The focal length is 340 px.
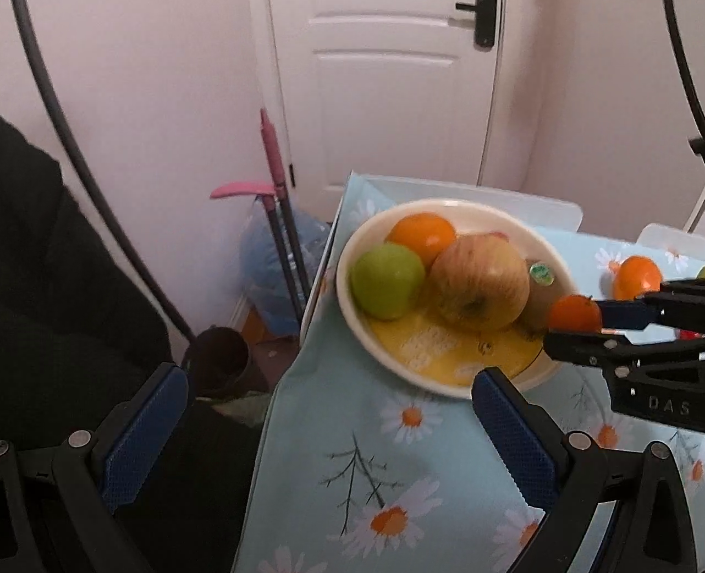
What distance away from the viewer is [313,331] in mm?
226

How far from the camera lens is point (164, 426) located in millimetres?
85

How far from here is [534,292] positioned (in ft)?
0.754

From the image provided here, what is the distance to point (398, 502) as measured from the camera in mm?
176

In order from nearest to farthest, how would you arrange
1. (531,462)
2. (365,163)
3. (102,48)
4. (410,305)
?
(531,462) < (410,305) < (102,48) < (365,163)

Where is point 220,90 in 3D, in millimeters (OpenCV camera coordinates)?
(-365, -550, 785)

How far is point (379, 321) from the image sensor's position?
0.255 metres

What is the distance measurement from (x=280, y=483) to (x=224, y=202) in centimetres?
91.0

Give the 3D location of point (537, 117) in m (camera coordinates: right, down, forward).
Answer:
(0.668, -0.586, 0.963)

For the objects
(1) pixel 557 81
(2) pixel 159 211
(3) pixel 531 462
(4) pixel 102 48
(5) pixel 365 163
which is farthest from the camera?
(5) pixel 365 163

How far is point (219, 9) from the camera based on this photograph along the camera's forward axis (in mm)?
645

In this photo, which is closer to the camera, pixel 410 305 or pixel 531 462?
pixel 531 462

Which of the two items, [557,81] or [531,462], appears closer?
[531,462]

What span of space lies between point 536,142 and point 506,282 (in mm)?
1134

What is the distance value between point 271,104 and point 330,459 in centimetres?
120.6

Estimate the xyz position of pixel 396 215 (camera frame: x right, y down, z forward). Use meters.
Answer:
(0.040, -0.064, 0.304)

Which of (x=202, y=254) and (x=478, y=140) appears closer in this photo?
(x=202, y=254)

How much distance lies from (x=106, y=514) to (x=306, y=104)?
49.60 inches

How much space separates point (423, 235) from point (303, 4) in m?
1.030

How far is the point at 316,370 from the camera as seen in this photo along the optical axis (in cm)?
23.0

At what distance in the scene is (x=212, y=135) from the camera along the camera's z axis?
79.9 centimetres

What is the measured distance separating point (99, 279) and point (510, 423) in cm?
42.8

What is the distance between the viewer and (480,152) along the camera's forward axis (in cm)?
112.2
